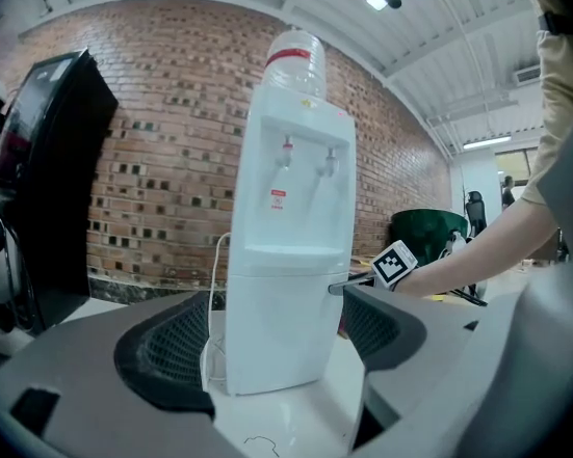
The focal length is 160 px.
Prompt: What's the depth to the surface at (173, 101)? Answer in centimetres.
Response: 56.3 cm

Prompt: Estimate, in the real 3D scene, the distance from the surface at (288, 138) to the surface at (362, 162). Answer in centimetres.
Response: 117.2 cm

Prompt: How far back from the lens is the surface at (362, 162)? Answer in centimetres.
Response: 119.9 cm

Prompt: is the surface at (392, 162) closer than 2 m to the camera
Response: yes

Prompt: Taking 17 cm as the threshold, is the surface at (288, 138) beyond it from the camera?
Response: yes

